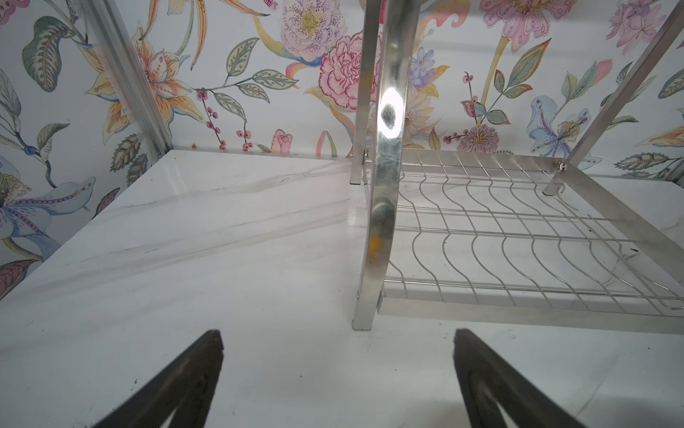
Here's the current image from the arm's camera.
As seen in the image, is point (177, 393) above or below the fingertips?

Below.

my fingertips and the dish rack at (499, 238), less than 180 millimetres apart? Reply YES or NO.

NO.

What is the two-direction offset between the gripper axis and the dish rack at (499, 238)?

Right 243 millimetres and down 112 millimetres.

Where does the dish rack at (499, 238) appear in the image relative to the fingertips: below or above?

Above.

